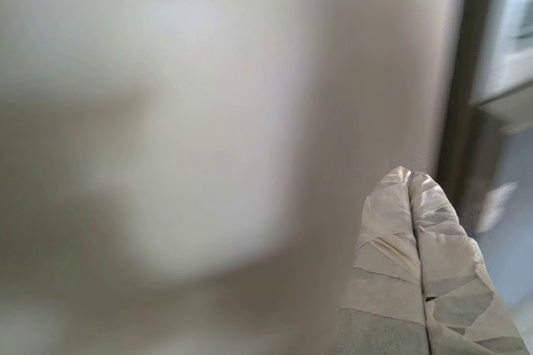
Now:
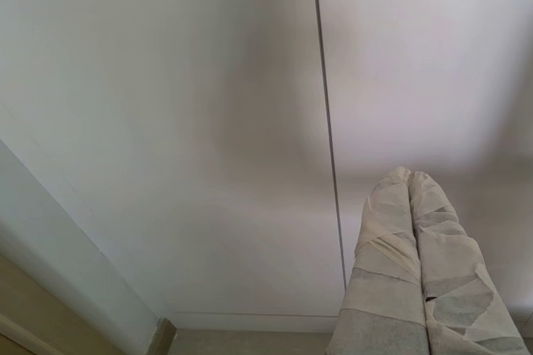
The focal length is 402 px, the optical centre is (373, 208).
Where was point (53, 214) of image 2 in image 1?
out of view
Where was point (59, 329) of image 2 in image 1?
out of view
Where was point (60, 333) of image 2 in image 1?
out of view
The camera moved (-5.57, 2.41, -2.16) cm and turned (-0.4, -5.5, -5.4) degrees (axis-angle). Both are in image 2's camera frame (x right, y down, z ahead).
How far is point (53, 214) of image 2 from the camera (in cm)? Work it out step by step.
In image 1: out of view, so can't triangulate
Depth ≈ 65.0 cm
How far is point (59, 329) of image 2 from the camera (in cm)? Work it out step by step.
In image 1: out of view, so can't triangulate
Depth ≈ 67.5 cm
